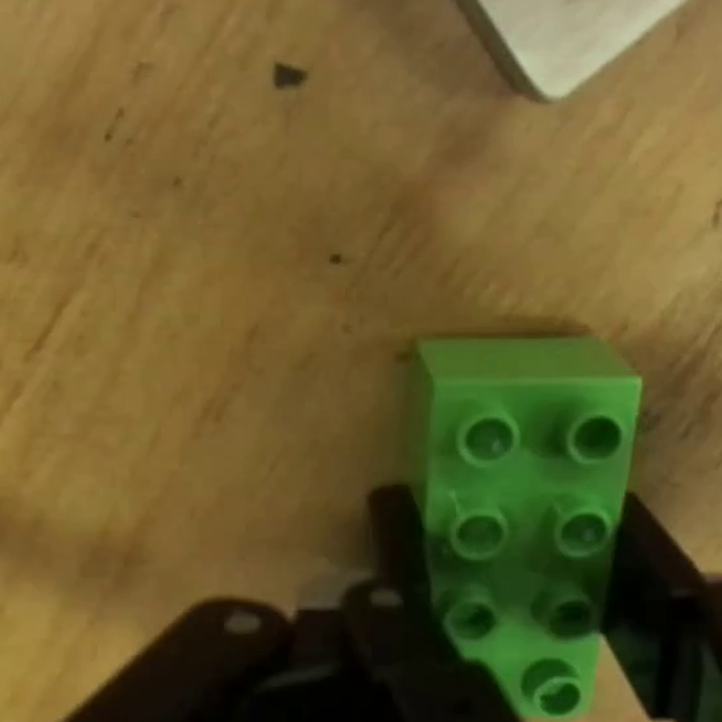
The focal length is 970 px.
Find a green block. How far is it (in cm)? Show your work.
Position in the image: (525, 398)
Endpoints: (424, 525), (616, 528)
Size in pixels = sqrt((616 - 424)**2 + (528 - 525)**2) = 192 px
True size ~ 3.0 cm
Depth = focal length * true size / size in pixels = 970 * 3.0 / 192 = 15.2 cm
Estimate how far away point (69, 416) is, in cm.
15.5
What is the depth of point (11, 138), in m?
0.136
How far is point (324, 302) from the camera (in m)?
0.151
